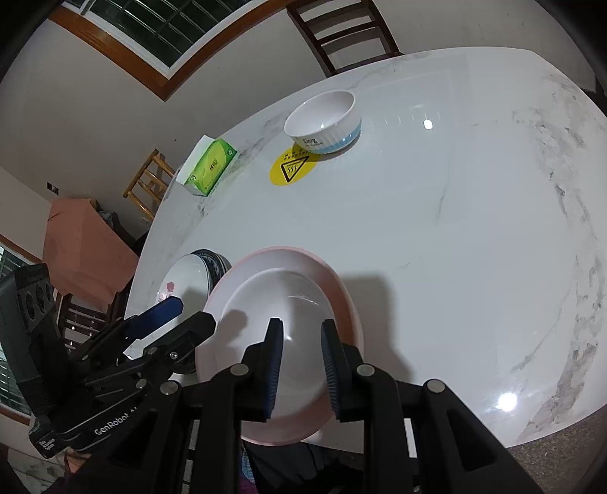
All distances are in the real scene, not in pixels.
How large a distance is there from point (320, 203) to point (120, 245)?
7.653 feet

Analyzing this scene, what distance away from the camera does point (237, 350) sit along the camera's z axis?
0.617ft

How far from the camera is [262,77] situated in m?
0.867

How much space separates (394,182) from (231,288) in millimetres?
206

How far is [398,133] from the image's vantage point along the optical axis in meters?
0.265

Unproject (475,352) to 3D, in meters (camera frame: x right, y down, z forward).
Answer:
(0.140, 0.071, 0.137)

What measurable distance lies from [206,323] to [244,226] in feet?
0.784

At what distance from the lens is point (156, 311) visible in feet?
0.549

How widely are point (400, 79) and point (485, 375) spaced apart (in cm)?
48.3

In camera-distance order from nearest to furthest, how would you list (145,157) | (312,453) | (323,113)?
(312,453) → (323,113) → (145,157)

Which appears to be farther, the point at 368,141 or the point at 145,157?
the point at 145,157

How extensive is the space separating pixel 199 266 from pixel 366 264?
239mm

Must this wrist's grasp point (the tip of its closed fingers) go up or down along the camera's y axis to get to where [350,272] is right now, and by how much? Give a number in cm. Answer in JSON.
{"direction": "up", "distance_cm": 2.7}

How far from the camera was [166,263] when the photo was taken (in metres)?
0.486

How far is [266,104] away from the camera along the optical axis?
3.311 feet

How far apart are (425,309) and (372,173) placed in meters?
0.175

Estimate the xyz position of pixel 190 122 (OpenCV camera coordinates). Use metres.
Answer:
(-0.646, -0.822, 1.084)

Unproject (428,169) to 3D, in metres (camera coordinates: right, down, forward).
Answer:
(0.146, -0.106, 0.221)

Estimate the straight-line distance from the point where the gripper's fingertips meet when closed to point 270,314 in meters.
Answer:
0.069

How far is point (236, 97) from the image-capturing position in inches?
37.91

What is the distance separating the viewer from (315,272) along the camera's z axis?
15.4 cm

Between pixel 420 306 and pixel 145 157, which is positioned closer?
pixel 420 306

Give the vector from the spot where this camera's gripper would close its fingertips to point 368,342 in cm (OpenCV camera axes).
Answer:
(6.0, 3.4, 6.2)

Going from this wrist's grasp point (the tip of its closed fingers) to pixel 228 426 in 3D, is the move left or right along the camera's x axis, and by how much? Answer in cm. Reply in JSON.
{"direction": "left", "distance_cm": 2.1}

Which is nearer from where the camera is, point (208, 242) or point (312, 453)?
point (312, 453)

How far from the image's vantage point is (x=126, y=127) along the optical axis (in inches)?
40.07

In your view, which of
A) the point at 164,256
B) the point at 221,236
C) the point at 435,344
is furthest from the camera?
the point at 164,256
